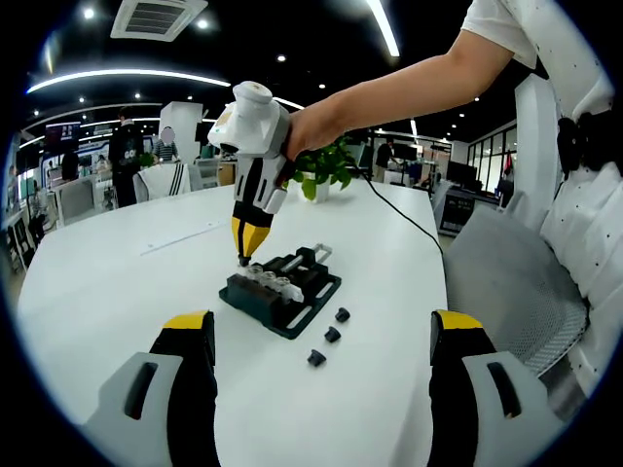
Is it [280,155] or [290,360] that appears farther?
[280,155]

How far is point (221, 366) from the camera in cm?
16.3

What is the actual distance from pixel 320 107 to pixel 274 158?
81 mm

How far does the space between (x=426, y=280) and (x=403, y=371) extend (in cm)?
22.2

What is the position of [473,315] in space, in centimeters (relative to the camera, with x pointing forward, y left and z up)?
(22.6, -23.9, -13.9)

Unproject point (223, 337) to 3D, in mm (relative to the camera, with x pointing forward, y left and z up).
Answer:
(204, 115, -136)

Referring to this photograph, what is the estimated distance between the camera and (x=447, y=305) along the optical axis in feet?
0.920

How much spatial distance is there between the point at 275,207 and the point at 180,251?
0.305 meters

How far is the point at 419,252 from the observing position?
1.556 feet

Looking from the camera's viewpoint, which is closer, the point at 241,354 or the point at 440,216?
the point at 241,354

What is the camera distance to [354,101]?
0.670 feet

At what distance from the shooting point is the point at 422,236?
0.586 metres

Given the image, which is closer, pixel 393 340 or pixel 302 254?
pixel 393 340

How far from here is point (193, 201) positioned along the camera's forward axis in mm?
794

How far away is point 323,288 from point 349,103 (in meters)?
0.273

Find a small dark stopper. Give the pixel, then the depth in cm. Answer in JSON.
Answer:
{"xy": [244, 260], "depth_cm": 26.3}

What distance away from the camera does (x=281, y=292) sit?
241 millimetres

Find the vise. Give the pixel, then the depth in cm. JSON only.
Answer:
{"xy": [282, 290], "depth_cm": 24.1}

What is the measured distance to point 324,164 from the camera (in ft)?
2.681
